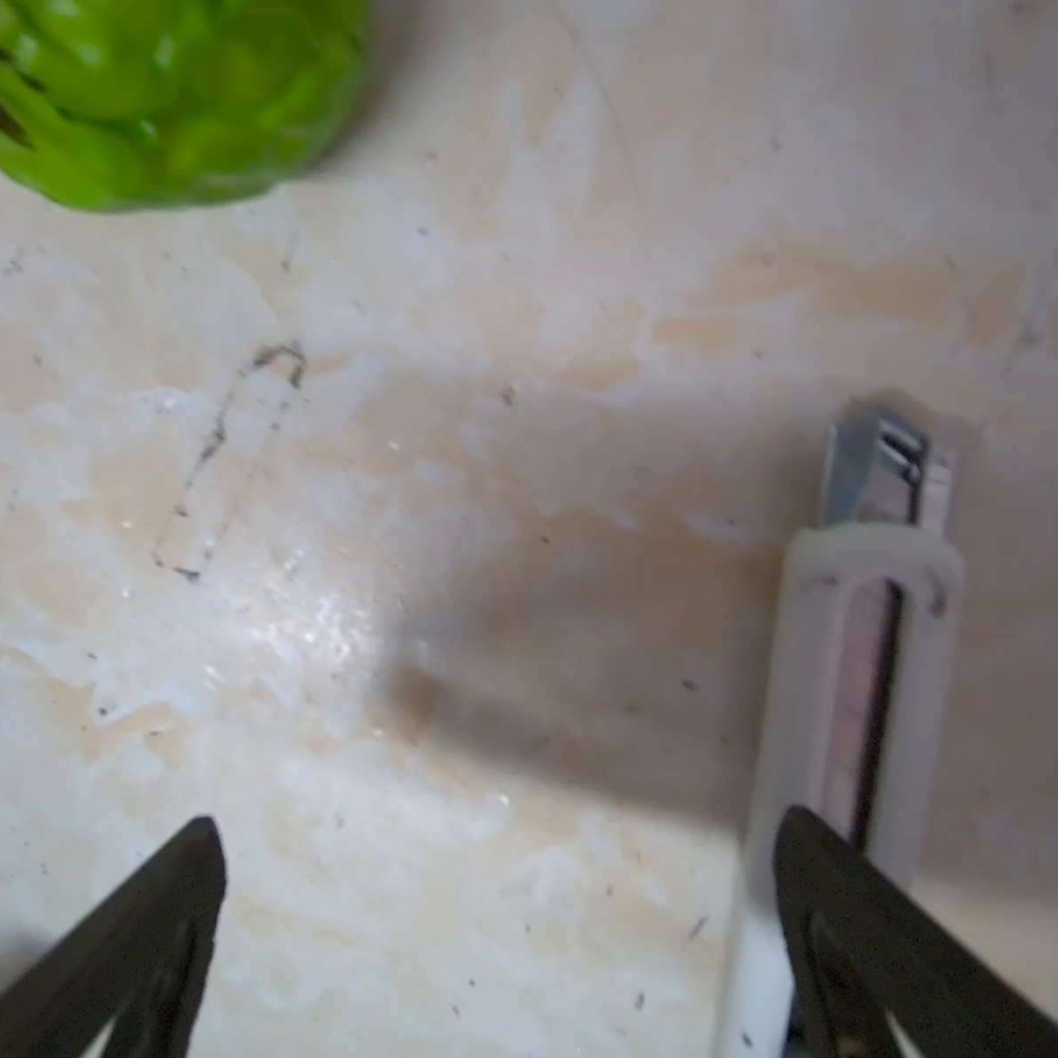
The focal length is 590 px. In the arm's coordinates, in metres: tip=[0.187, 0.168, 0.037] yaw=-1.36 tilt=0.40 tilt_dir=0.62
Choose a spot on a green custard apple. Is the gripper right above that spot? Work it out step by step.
Green custard apple: at (132, 104)
Where the gripper would land: (516, 757)
Gap right in the picture ≈ -0.047 m
Gap up in the picture ≈ 0.102 m
Picture right, in the arm's axes = (cos(yaw), sin(yaw)) = (cos(-1.36), sin(-1.36)) = (0.209, -0.978)
Picture up, in the arm's axes = (-sin(yaw), cos(yaw)) = (0.978, 0.209)
Move = gap right * picture right + gap up * picture up = -0.047 * (0.209, -0.978) + 0.102 * (0.978, 0.209) = (0.090, 0.067) m
Goal = tip + move = (0.187, 0.168) + (0.090, 0.067) = (0.277, 0.235) m
Length of the move = sqrt(0.090^2 + 0.067^2) = 0.112 m
Lined up (within 0.02 m)? 0.112 >= 0.02, so no
